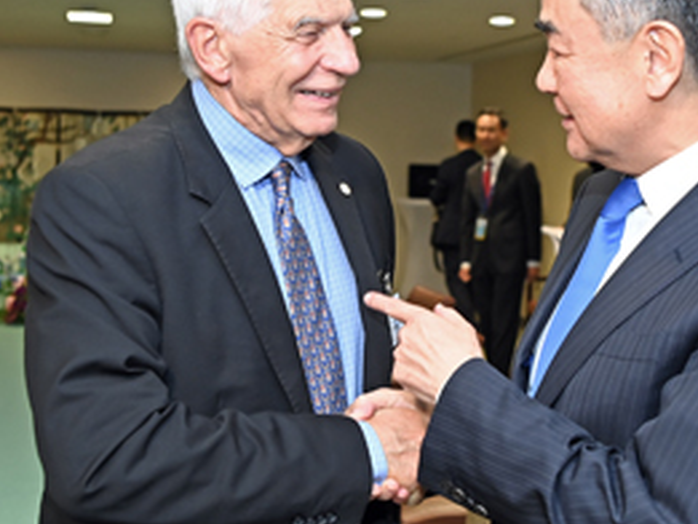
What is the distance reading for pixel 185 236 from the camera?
59.4 inches

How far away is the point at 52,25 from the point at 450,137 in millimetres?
5688

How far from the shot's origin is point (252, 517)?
1386 mm

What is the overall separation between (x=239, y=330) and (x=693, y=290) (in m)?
0.58

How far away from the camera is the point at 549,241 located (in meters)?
10.4

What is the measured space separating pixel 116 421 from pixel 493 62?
1333cm

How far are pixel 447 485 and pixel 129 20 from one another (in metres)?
10.3

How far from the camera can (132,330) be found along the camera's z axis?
1427mm

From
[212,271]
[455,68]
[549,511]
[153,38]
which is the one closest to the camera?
[549,511]

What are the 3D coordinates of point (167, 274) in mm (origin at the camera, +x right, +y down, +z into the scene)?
(-227, 15, 1476)

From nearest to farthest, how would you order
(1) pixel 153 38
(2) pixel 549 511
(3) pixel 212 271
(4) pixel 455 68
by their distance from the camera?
(2) pixel 549 511 < (3) pixel 212 271 < (1) pixel 153 38 < (4) pixel 455 68

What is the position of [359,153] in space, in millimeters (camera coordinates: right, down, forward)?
(20, -188, 2000)

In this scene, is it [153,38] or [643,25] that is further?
[153,38]

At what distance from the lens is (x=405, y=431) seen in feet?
4.93

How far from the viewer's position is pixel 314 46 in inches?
63.9

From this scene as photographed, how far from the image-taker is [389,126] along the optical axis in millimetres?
15278

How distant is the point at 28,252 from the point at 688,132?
0.88 meters

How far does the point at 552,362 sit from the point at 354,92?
45.0 ft

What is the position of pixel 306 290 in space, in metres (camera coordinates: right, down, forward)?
(-0.06, 0.04, 1.63)

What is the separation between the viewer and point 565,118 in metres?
1.56

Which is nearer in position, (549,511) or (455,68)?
(549,511)

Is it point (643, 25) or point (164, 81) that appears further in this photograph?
point (164, 81)

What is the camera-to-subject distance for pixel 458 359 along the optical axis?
1.41 m
